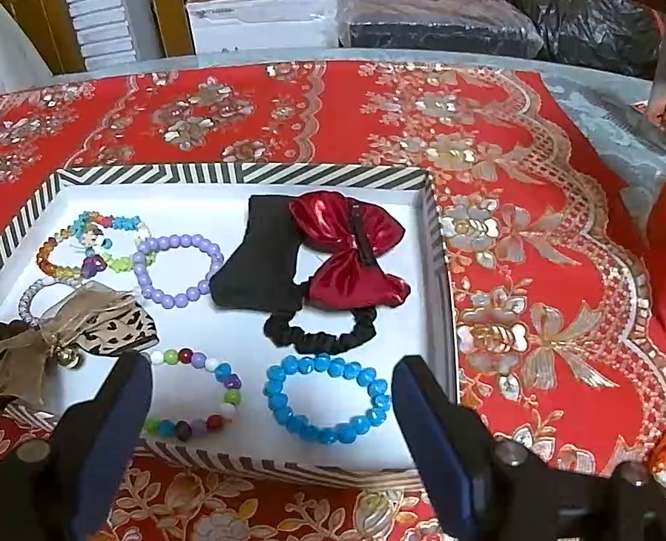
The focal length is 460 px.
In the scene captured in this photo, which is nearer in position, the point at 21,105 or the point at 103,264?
the point at 103,264

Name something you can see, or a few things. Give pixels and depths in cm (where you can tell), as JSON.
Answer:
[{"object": "striped-rim white tray", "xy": [242, 173], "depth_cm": 34.6}, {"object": "purple bracelet", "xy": [176, 243]}, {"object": "leopard-print bow clip", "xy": [109, 325], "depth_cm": 26.6}, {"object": "multicolour bracelet", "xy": [233, 382]}, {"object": "red bow", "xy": [347, 247], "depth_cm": 30.1}, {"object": "black pouch", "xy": [257, 262], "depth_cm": 27.9}]

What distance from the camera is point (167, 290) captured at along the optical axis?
30.1 cm

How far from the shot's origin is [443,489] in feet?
0.275

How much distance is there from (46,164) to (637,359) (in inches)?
23.23

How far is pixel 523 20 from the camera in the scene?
0.628 metres

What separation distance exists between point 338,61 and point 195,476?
0.523 meters

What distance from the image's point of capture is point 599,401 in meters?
0.237

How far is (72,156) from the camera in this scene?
44.1 centimetres

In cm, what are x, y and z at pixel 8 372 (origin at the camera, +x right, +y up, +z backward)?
(-16.7, -5.7, -19.0)

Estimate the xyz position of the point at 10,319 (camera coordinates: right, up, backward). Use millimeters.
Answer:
(-239, -41, -278)

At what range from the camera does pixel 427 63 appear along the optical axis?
59.0 centimetres

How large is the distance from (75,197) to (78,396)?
215 millimetres

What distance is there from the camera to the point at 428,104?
485 mm

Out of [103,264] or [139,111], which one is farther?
[139,111]

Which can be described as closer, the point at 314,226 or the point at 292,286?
the point at 292,286

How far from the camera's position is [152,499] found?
20.3cm

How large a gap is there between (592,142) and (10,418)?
1.864 ft
